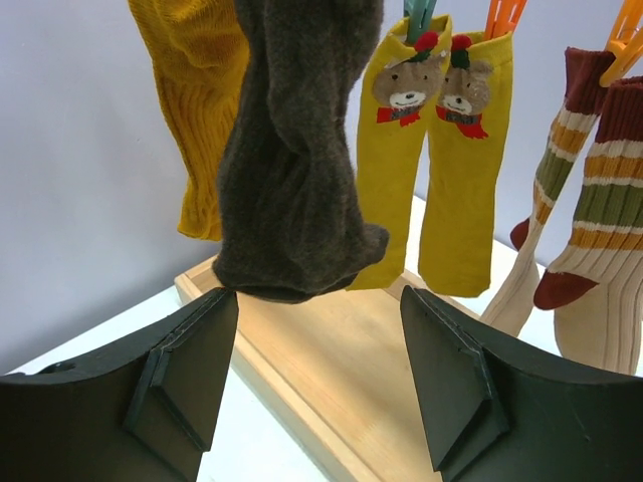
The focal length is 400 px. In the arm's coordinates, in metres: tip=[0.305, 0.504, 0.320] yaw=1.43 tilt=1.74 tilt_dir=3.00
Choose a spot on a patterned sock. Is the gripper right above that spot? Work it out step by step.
Patterned sock: at (507, 311)
Where the gripper would land: (311, 289)
Gap right in the image ≈ 0.189 m
Gap up in the image ≈ 0.145 m (measured in the arm's xy plane; from this camera angle, the point appears below the landing spot)
Image right, in the arm's axes = (cos(yaw), sin(yaw)) = (cos(1.43), sin(1.43)) = (0.140, 0.990)
Image up, in the arm's axes = (-sin(yaw), cos(yaw)) = (-0.990, 0.140)
Move = gap right × image right + gap up × image up = 0.189 × (0.140, 0.990) + 0.145 × (-0.990, 0.140) = (-0.117, 0.207) m
New position = tip + move = (0.305, 0.504) + (-0.117, 0.207) = (0.188, 0.711) m
Distance to move = √((-0.117)² + 0.207²) = 0.238 m
Lined up (within 0.02 m)? 0.238 ≥ 0.02, so no
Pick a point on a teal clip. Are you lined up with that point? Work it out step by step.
Teal clip: at (418, 15)
Where the gripper would land: (311, 289)
Gap right in the image ≈ 0.064 m
Gap up in the image ≈ 0.173 m
Image right, in the arm's axes = (cos(yaw), sin(yaw)) = (cos(1.43), sin(1.43)) = (0.140, 0.990)
Image up, in the arm's axes = (-sin(yaw), cos(yaw)) = (-0.990, 0.140)
Move = gap right × image right + gap up × image up = 0.064 × (0.140, 0.990) + 0.173 × (-0.990, 0.140) = (-0.162, 0.088) m
New position = tip + move = (0.305, 0.504) + (-0.162, 0.088) = (0.143, 0.592) m
Distance to move = √((-0.162)² + 0.088²) = 0.184 m
Lined up (within 0.02 m)? 0.184 ≥ 0.02, so no
